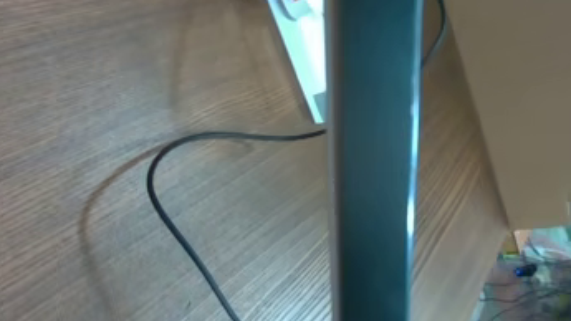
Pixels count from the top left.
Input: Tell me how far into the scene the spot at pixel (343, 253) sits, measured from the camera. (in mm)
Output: 59
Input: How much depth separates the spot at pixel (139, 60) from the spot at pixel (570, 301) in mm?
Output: 1718
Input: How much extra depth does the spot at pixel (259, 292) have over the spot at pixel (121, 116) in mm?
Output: 63
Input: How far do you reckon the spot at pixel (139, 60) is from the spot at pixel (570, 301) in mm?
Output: 2270
